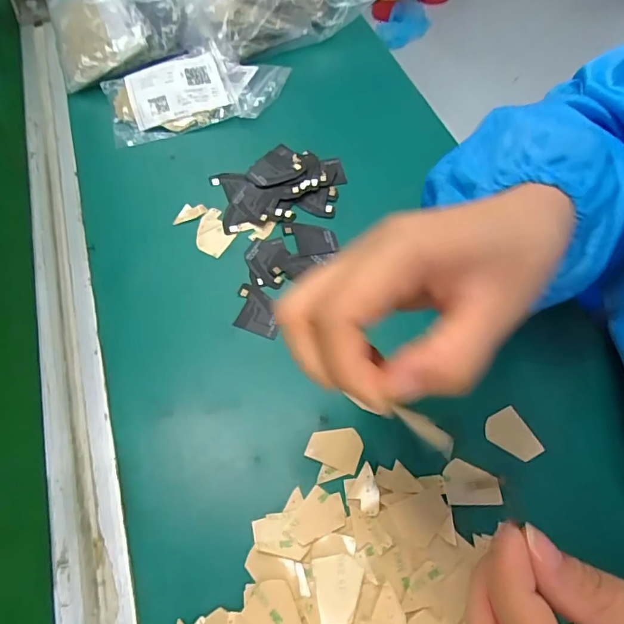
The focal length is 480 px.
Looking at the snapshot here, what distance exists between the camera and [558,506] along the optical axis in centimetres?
24.9

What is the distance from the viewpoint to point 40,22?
496 mm

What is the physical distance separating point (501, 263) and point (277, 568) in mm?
177

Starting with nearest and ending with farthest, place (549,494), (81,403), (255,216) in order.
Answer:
(549,494)
(81,403)
(255,216)

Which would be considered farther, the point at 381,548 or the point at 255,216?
the point at 255,216

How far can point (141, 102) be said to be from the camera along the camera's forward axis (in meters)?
0.404

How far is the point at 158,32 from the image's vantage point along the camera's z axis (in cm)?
42.6

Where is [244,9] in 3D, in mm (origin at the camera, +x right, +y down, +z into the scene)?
(-62, -281, 443)

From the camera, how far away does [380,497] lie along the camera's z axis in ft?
0.826

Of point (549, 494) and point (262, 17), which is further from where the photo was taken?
point (262, 17)

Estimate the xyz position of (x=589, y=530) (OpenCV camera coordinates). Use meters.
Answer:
(0.140, 0.110, 0.240)

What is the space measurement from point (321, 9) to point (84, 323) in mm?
373

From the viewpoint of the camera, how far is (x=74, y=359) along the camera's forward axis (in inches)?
11.83

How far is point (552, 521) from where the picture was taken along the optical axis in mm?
245

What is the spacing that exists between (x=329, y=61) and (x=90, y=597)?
495 mm

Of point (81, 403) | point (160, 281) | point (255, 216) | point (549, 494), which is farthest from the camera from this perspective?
point (255, 216)

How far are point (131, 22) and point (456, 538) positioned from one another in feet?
1.546

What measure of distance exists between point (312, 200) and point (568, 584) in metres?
0.285

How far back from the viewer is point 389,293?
16.2 centimetres

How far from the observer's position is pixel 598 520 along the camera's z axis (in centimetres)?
24.3

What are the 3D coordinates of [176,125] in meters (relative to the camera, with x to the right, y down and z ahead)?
(-0.114, -0.157, 0.402)

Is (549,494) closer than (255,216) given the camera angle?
Yes

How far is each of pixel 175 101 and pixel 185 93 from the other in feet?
0.039
